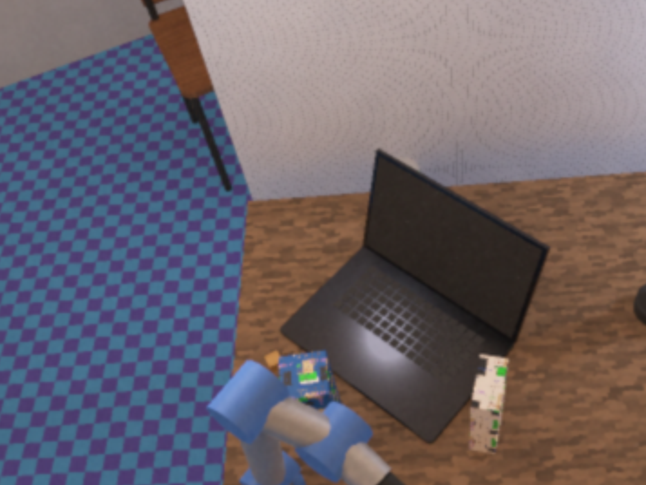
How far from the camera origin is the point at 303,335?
1.39 m

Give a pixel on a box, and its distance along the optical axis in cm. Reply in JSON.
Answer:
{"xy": [487, 404], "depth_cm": 109.3}

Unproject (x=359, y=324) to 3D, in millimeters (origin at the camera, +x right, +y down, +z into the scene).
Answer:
(66, 149, 1386)

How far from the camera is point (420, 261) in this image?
4.571 feet

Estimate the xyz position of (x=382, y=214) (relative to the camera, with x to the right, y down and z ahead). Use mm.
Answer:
(110, -51, 1412)

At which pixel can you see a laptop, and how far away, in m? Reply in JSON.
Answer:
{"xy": [422, 299], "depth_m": 1.397}

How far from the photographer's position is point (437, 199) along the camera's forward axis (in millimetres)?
1301

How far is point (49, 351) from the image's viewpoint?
8.072 feet

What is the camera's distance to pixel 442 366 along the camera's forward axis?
4.297 feet

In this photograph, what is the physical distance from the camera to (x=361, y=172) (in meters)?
1.64

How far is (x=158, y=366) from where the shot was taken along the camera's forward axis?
7.776 feet

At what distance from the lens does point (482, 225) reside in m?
1.25
